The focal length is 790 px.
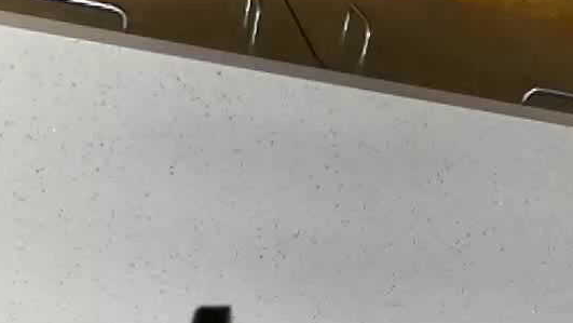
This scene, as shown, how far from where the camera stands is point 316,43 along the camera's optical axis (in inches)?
42.40

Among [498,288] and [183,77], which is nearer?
[183,77]

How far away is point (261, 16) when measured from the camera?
3.765 feet

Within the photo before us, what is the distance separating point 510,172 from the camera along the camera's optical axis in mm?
569

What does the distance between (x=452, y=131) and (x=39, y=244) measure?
29.8 centimetres

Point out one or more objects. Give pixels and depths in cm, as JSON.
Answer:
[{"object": "speckled counter", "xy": [290, 176], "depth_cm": 55.0}]

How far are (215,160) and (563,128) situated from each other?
24.7 centimetres

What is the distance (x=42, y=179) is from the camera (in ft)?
1.742

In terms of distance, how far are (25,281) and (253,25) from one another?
2.003ft

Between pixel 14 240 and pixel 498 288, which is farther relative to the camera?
pixel 498 288

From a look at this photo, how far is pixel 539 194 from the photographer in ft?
1.897

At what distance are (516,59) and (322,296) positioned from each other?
78.1 cm

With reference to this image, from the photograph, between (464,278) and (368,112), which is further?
(464,278)

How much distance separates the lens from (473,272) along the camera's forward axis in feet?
1.952

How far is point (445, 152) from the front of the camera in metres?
0.557

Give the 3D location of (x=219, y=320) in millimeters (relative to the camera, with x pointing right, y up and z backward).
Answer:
(-13, -30, -147)

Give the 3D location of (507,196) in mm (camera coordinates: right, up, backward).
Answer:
(162, -26, -575)

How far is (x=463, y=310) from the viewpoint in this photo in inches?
23.88
